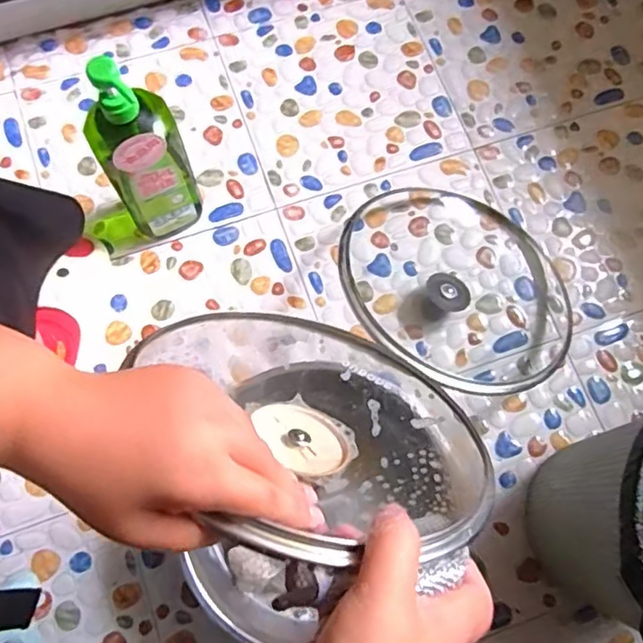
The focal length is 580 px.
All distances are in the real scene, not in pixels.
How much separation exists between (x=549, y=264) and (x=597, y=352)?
134 mm

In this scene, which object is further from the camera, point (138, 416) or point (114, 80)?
point (114, 80)

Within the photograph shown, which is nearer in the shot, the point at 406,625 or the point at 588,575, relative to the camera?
the point at 406,625

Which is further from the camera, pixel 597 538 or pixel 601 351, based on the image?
pixel 601 351

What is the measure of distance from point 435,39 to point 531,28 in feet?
0.48

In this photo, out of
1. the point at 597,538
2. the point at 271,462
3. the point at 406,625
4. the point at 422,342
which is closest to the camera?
the point at 406,625

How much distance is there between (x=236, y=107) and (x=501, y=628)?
774mm

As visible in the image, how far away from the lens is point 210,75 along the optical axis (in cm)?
87.3

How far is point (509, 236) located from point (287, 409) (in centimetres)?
51.8

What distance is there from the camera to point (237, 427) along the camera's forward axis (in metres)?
0.27

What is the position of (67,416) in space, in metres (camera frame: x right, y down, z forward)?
(-0.112, 0.042, 0.253)

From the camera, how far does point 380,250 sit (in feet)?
2.61

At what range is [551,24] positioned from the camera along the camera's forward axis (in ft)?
2.97

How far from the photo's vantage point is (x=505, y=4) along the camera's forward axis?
0.92m

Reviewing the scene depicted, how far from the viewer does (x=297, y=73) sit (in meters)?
0.87

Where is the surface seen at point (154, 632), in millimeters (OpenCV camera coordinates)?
(-194, 360, 657)

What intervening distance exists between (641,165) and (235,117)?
590 mm

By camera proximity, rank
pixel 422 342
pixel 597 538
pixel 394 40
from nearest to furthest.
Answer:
pixel 597 538 < pixel 422 342 < pixel 394 40

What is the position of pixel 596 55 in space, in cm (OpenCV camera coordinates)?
(41.6, -40.1, 89.6)

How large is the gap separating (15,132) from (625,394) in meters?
0.91

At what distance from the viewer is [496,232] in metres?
0.81

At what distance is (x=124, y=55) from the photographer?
0.87 meters

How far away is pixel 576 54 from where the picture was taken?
89.3 cm
